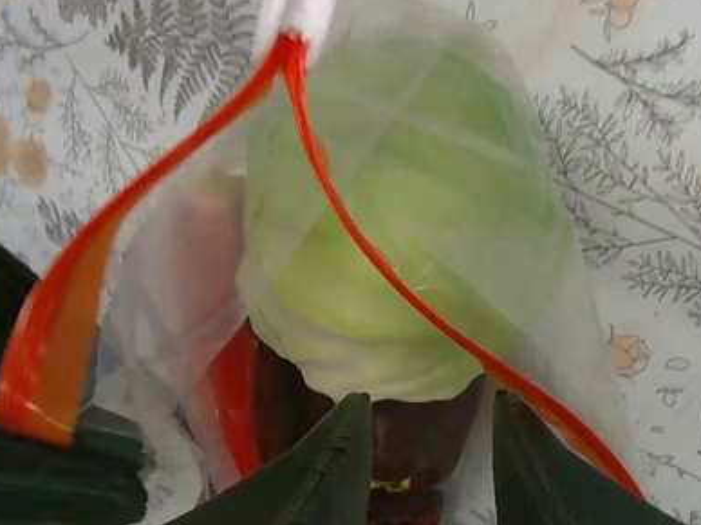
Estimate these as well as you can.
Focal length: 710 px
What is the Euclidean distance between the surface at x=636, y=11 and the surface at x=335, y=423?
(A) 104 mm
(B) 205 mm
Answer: B
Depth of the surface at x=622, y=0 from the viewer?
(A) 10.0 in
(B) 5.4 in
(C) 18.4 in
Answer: A
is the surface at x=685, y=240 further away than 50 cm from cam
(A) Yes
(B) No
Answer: B
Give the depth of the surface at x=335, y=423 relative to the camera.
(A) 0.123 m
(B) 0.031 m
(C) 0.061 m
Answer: A
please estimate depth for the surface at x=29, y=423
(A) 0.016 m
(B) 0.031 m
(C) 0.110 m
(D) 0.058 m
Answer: C
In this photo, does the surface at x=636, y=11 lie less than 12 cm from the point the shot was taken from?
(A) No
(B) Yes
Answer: A
